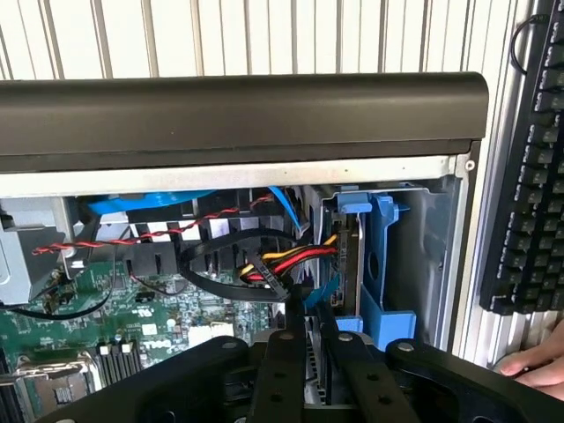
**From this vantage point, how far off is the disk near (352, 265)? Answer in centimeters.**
19.3 cm from the camera.

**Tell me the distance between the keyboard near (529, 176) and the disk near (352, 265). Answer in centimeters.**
The distance is about 23.8 cm.

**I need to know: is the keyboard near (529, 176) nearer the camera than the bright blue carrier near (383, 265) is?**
no

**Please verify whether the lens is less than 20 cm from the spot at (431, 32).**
no

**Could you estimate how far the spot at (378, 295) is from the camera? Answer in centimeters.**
Maybe 22.6 cm.

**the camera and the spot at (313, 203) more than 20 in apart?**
no

